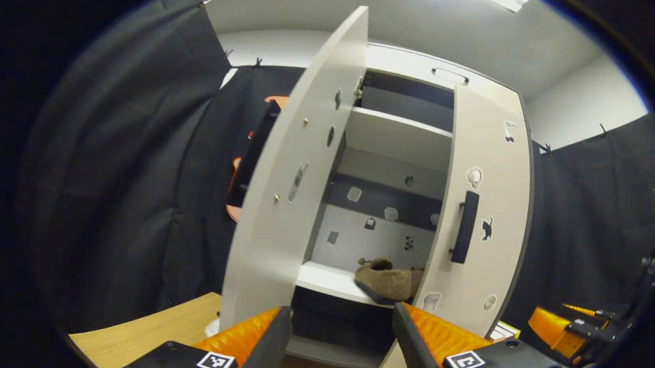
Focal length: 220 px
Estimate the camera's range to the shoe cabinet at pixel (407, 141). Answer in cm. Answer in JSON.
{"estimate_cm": 57.9}
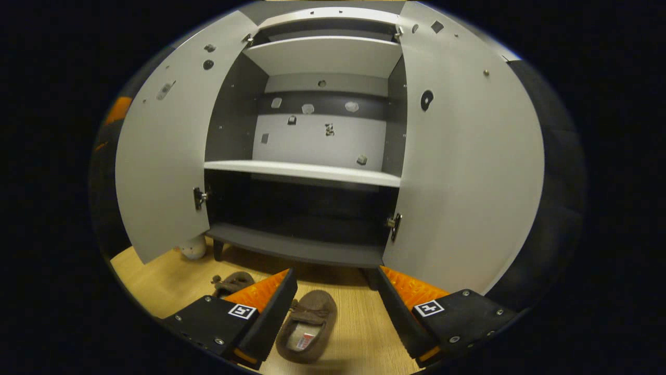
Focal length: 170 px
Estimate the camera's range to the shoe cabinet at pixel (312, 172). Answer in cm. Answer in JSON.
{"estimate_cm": 31.9}
